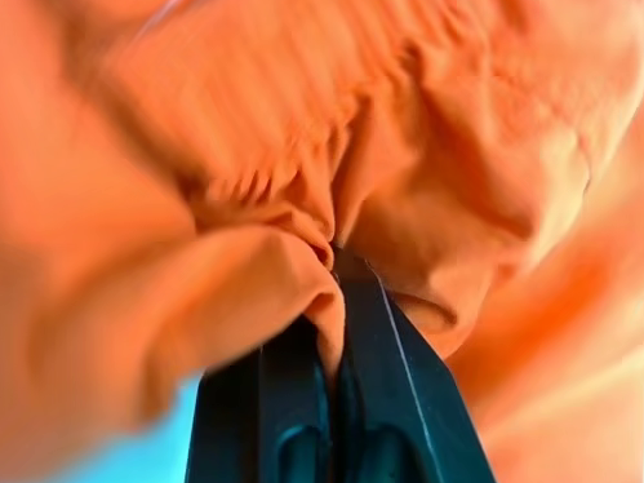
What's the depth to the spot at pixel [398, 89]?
About 7.8 centimetres.
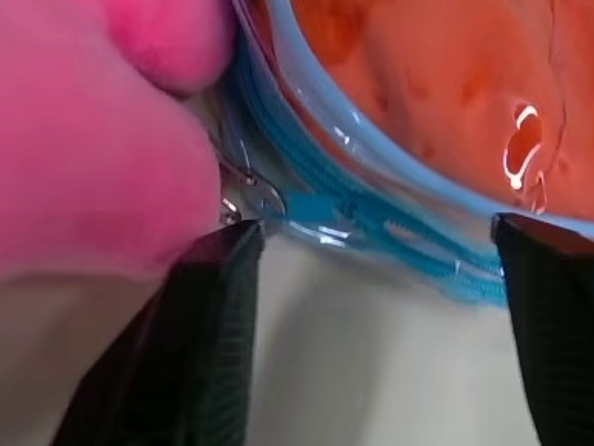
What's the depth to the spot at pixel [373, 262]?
About 13.7 centimetres.
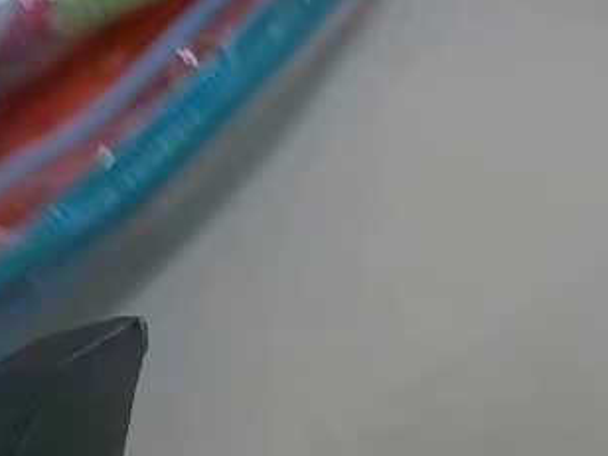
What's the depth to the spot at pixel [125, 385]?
About 9.3 centimetres.
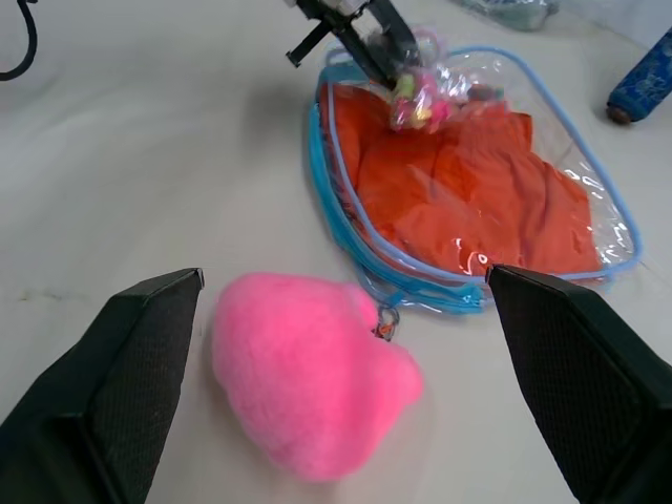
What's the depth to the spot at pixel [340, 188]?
About 26.9 centimetres.
